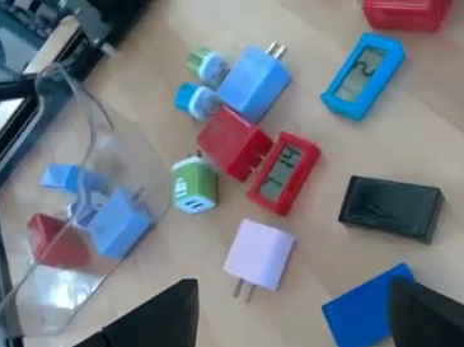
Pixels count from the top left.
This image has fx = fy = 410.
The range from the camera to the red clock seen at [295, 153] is 33.2 cm.
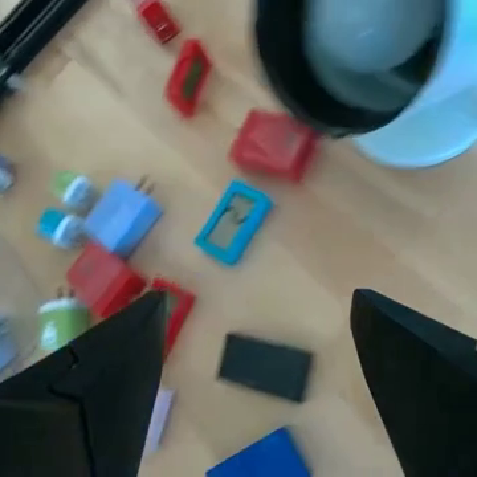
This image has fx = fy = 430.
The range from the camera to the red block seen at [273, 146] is 33.5 cm.
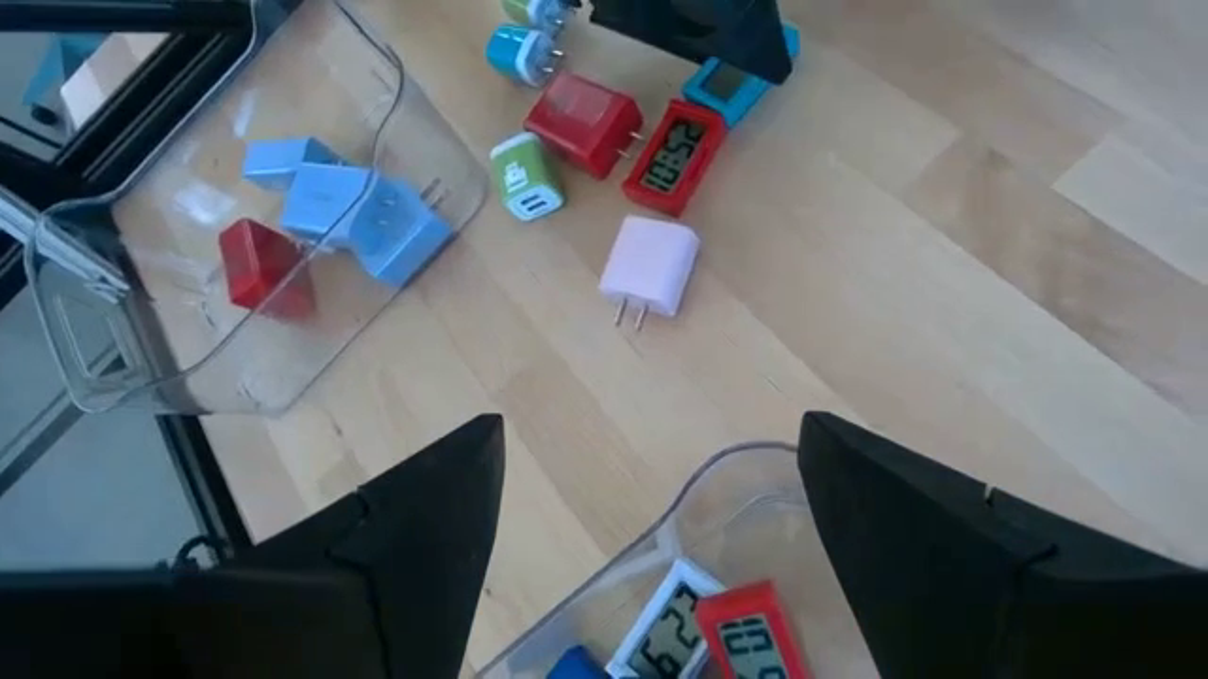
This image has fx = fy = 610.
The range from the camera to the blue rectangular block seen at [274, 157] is 41.3 cm.
